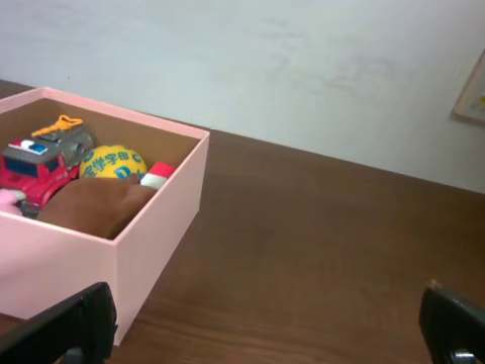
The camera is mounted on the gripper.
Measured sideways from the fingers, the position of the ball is 16.1 cm to the left.
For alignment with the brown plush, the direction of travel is left.
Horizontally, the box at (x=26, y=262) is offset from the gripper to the left.
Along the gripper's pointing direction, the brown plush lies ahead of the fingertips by 14.9 cm.
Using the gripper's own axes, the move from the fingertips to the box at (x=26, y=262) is 15.4 cm to the left, 6.0 cm down and 9.1 cm forward.
